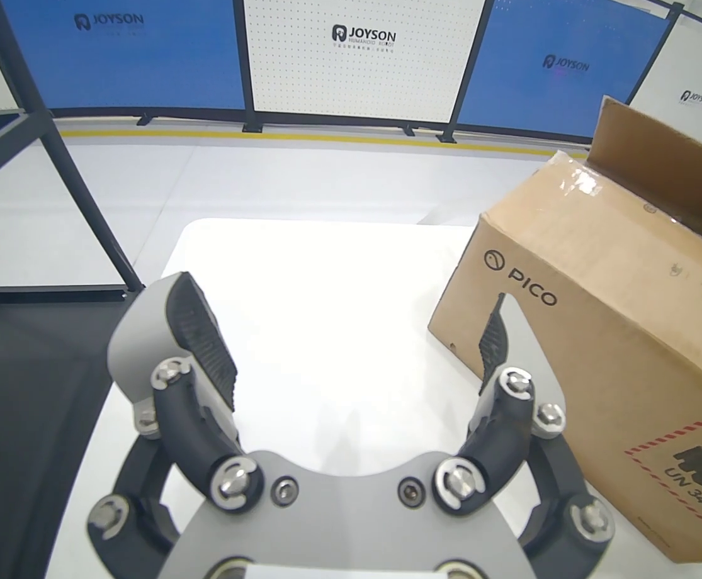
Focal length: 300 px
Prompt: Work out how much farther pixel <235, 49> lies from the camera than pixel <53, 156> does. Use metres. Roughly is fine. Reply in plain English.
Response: Roughly 1.4 m.

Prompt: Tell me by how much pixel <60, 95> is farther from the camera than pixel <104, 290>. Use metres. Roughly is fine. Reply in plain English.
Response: by 1.2 m

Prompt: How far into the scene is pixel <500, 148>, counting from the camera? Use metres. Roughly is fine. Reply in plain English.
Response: About 2.3 m.

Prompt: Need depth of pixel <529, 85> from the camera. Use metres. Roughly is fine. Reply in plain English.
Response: Roughly 2.1 m from the viewpoint.

